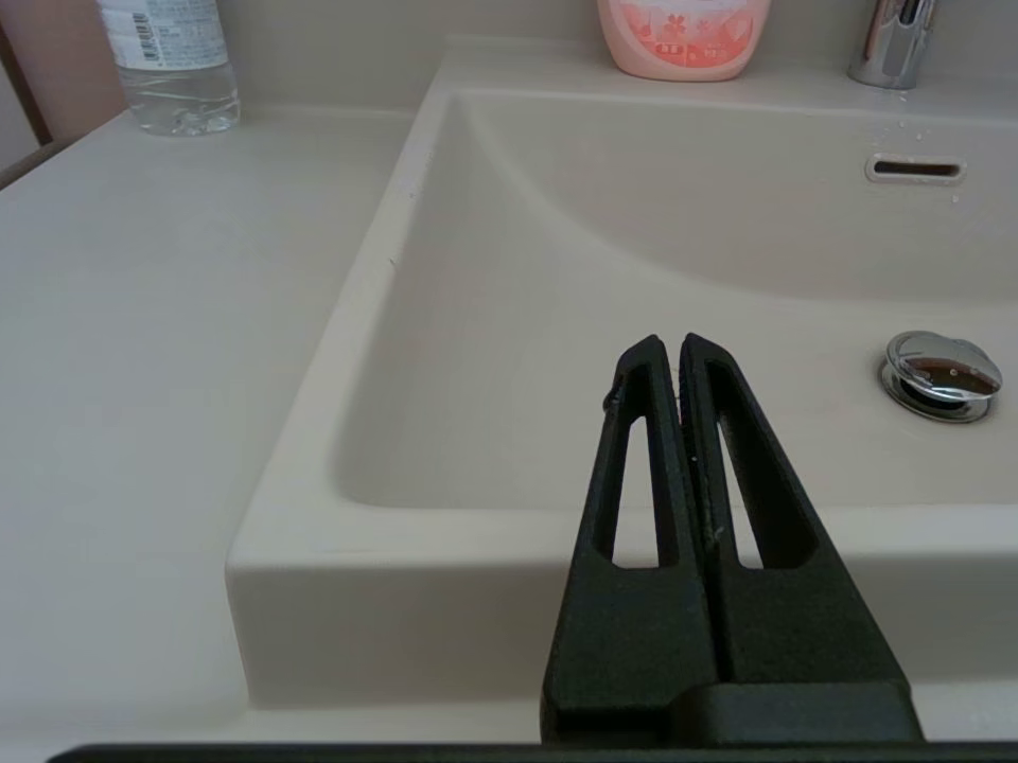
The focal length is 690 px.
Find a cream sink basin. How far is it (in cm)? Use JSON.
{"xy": [613, 208], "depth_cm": 42.3}
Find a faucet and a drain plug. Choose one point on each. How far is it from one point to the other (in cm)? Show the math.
Faucet: pixel (887, 65), depth ≈ 45.4 cm
Drain plug: pixel (937, 374), depth ≈ 39.1 cm
Offset across the image ≈ 20.9 cm
Depth offset = 45.4 - 39.1 = 6.3 cm
Total distance = √(offset across the image² + depth offset²) = √(20.9² + 6.3²) = 21.8 cm
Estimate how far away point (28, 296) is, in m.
0.300
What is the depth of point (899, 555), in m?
0.142
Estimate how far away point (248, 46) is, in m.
0.466
